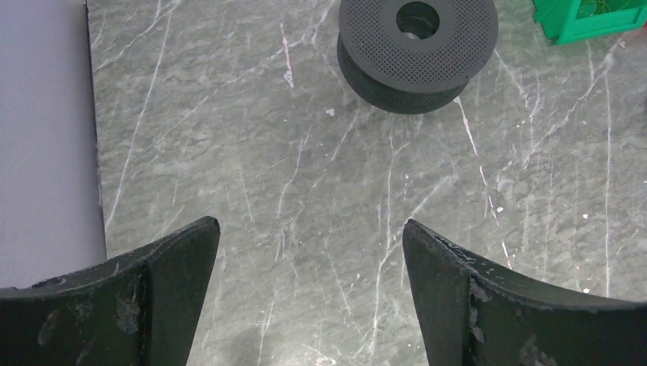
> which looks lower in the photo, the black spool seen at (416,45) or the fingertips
the fingertips
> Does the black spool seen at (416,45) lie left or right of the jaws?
right
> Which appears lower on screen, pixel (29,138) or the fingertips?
the fingertips
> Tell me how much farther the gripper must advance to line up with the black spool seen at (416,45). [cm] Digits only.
30.8
